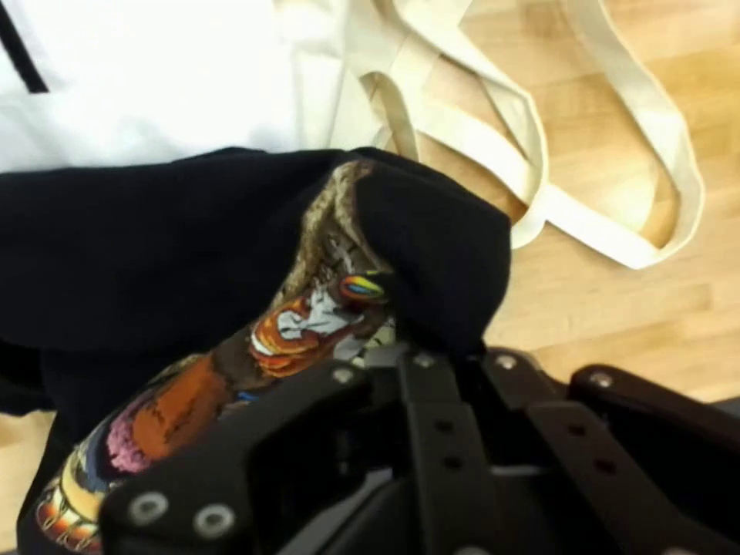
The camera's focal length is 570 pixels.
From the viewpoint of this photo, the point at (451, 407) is 103 mm away.
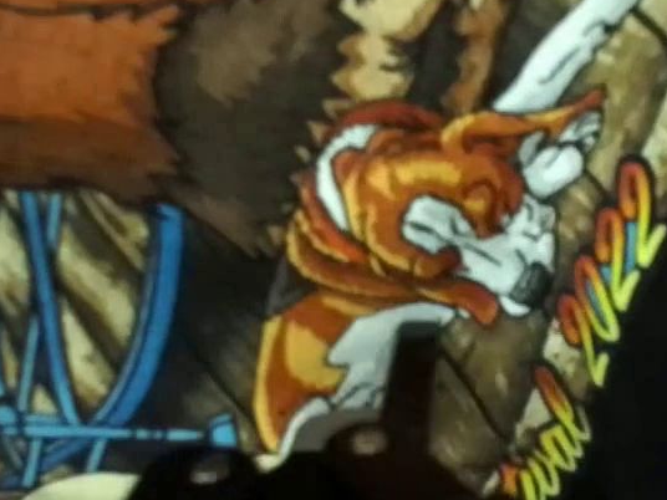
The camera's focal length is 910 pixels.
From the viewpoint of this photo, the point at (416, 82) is 130 mm away.
